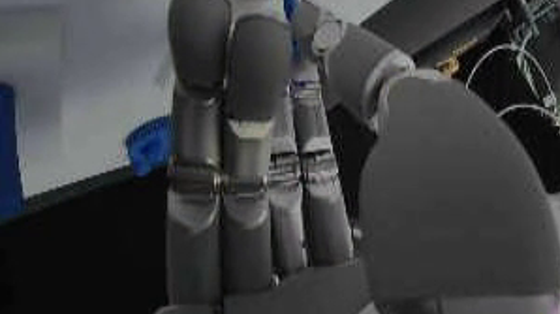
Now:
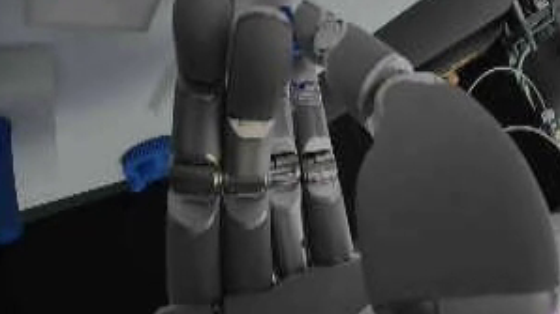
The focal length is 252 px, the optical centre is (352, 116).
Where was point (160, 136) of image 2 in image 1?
[166, 115]
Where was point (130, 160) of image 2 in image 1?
[135, 142]
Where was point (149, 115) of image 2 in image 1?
[155, 91]
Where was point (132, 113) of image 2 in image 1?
[138, 89]
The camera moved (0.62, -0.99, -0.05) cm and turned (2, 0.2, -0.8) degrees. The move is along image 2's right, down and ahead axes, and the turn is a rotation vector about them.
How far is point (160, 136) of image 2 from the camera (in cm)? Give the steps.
In image 1: (166, 115)
Lens distortion: too large to triangulate
Depth ≈ 18.3 cm
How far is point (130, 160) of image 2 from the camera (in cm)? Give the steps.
In image 1: (135, 142)
Lens distortion: too large to triangulate
Depth ≈ 16.8 cm
